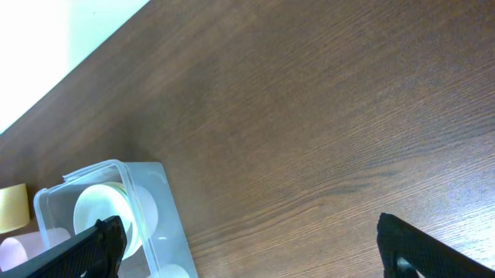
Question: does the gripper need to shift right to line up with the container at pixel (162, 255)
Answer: No.

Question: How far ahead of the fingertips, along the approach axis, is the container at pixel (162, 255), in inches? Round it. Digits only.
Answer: 7

